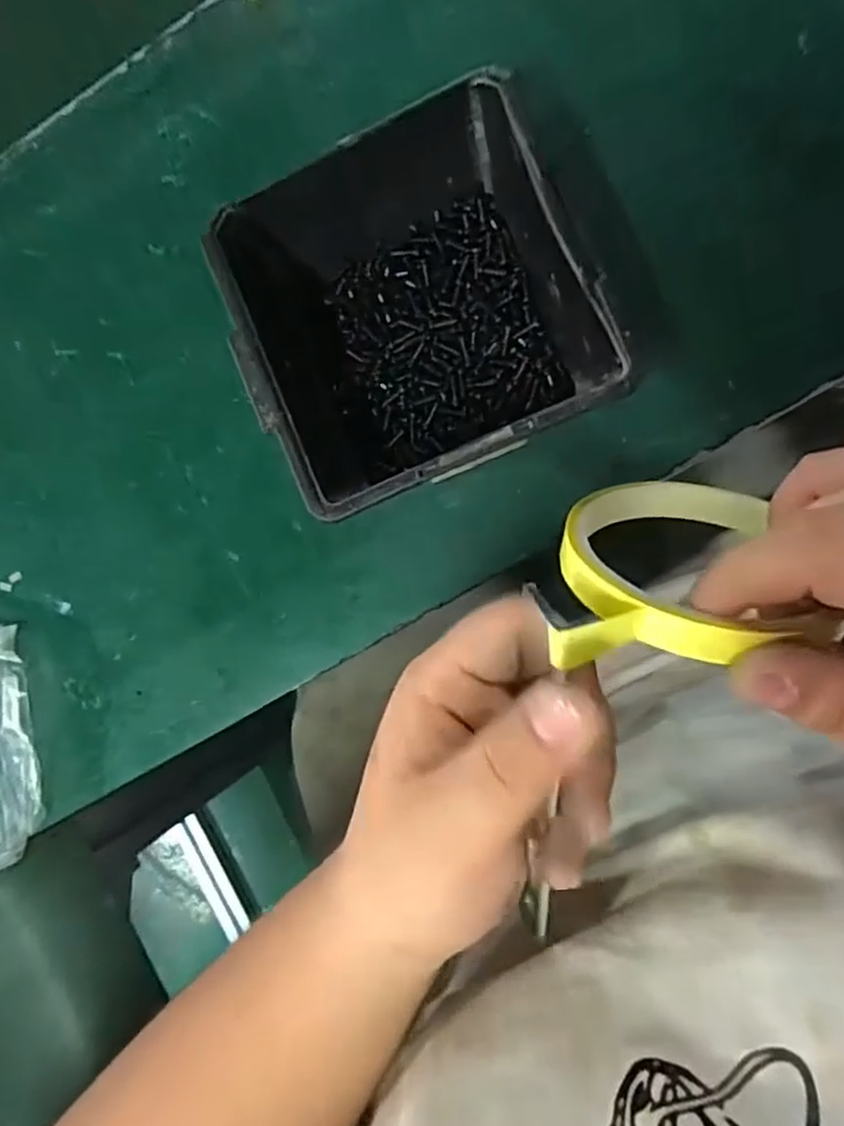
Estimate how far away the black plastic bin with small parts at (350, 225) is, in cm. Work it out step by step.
Opposite edges: (241, 376), (568, 221)
Physical span: about 13.6 cm
Apparent span = sqrt((568 - 241)^2 + (376 - 221)^2) = 362 px
Focal length: about 670 px
Depth = focal length * physical span / apparent span = 670 * 13.6 / 362 = 25.2 cm
